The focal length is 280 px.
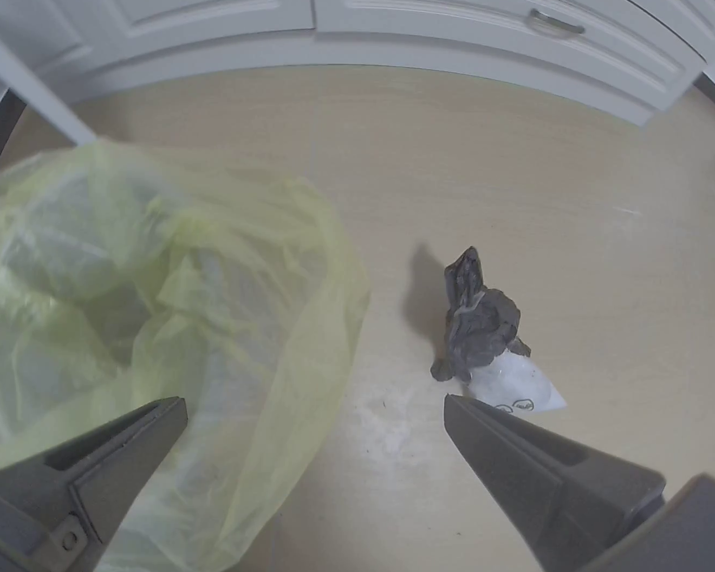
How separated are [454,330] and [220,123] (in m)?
0.48

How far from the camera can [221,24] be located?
0.32 metres

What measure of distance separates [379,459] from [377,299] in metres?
0.20

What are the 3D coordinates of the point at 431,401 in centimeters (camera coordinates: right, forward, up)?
(9.6, 34.7, -14.6)

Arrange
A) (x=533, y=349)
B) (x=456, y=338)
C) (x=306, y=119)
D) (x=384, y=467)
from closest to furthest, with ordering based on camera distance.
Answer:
(x=456, y=338), (x=384, y=467), (x=533, y=349), (x=306, y=119)

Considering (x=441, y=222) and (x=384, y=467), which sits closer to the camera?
(x=384, y=467)

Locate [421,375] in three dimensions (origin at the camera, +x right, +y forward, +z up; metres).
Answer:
(0.082, 0.354, -0.113)

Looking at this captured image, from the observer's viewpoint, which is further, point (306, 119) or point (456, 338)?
point (306, 119)

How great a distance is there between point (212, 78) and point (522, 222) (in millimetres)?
630

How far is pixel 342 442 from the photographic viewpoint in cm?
33.0

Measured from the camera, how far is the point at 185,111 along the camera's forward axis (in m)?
0.41

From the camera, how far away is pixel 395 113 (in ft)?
1.40

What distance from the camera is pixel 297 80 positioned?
432mm

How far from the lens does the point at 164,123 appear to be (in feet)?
1.31

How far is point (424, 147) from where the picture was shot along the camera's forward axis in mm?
417

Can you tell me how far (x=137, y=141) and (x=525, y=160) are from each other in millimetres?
712

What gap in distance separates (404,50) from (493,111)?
0.644 feet

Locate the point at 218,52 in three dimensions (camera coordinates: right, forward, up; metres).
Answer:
(-0.246, 0.380, 0.441)

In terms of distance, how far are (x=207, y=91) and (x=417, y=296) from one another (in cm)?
53.7

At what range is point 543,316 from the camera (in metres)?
0.38

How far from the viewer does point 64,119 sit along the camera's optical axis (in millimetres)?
192

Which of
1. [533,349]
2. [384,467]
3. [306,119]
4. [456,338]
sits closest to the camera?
[456,338]

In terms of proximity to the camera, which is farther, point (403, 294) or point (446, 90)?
point (446, 90)
